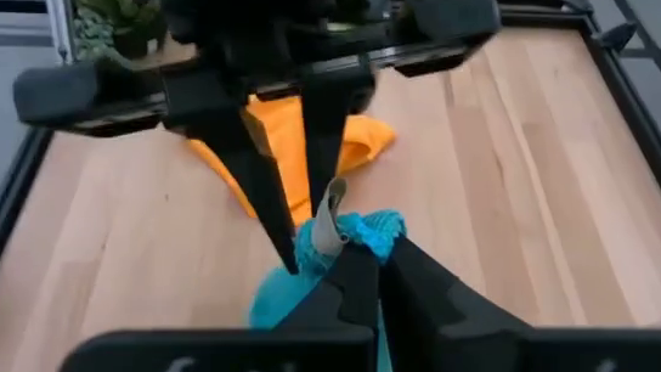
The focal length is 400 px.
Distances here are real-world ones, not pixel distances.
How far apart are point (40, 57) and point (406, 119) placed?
0.494m

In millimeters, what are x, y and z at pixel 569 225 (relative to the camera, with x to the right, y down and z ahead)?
(262, 43, 421)

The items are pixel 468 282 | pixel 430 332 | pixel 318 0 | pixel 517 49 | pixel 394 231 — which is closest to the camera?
pixel 430 332

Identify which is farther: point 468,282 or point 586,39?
point 586,39

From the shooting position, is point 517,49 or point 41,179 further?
point 517,49

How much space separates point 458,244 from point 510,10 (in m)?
0.398

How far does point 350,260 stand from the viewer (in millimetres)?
86

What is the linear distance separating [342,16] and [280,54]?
460 millimetres

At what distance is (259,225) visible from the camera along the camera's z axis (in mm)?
417

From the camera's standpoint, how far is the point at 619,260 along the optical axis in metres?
0.400

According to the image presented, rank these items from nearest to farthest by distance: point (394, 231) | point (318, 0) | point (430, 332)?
point (430, 332) → point (394, 231) → point (318, 0)

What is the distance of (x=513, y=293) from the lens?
383mm

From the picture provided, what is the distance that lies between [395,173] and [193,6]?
33.8 centimetres

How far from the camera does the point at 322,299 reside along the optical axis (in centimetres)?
6.8

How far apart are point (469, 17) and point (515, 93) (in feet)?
1.399

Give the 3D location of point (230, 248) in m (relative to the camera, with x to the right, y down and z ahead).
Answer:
(-0.101, 0.063, 0.404)

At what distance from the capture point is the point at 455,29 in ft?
0.474

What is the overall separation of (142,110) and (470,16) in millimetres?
134

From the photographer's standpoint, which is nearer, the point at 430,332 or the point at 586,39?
the point at 430,332

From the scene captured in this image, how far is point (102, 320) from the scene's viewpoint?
36.9 centimetres

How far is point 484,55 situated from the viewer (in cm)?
55.3

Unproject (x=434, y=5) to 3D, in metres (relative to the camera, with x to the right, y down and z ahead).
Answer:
(0.039, -0.067, 0.144)

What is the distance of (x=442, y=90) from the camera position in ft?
1.697
